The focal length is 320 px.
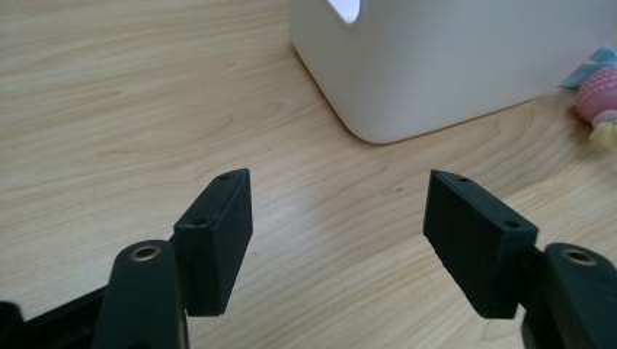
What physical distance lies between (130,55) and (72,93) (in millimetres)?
59

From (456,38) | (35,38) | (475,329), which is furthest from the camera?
(35,38)

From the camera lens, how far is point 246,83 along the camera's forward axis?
0.280 metres

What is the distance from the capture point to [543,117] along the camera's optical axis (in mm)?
311

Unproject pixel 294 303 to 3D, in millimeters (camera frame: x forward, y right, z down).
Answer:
(190, -8, 77)

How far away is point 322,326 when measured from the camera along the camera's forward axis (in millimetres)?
185

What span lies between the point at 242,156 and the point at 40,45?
8.25 inches

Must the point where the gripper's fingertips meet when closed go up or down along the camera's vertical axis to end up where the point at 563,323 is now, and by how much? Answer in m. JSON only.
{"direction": "down", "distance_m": 0.018}

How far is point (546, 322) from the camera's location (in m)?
0.062

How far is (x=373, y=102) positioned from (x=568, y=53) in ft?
0.559

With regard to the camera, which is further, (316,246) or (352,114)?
(352,114)

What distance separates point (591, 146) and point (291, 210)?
0.295 m

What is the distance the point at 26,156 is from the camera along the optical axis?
214mm

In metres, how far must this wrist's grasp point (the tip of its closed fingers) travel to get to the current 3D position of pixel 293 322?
0.107

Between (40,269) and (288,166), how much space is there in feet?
0.535

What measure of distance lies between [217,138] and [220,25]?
147 millimetres

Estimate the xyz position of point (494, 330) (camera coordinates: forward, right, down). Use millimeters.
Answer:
(195, 116, 97)

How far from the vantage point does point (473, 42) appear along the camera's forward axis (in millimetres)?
182

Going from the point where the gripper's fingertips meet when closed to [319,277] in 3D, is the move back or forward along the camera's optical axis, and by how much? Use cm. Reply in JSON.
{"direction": "forward", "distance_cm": 8.6}

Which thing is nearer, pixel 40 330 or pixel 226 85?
pixel 40 330

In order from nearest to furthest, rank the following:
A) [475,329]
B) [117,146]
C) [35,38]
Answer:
[475,329] → [117,146] → [35,38]

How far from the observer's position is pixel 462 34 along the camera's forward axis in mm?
172

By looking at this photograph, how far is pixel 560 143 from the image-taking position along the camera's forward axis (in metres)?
0.294

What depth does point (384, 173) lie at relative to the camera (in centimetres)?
24.9

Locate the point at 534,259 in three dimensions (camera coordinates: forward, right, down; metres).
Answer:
(0.069, 0.050, 0.019)

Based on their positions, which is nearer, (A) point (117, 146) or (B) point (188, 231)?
(B) point (188, 231)

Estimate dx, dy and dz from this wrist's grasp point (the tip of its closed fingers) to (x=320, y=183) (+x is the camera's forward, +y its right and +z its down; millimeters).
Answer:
(122, -1, -1)
